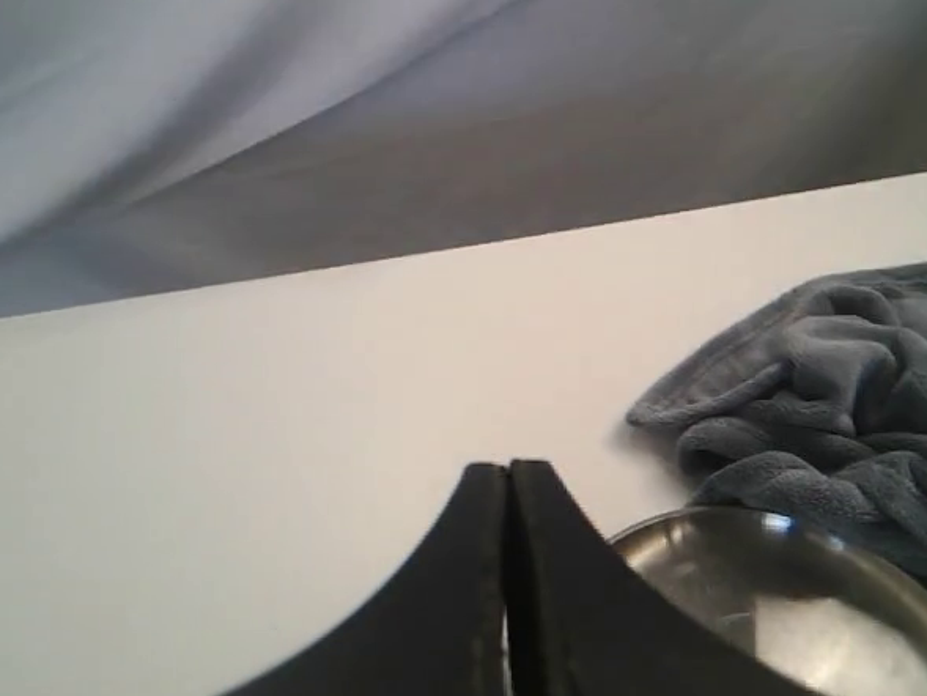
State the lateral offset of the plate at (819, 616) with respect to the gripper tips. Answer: right: 18.5 centimetres
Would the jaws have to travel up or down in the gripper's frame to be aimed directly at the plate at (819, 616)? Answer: down
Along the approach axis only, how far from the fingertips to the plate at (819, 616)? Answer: 27.3 centimetres
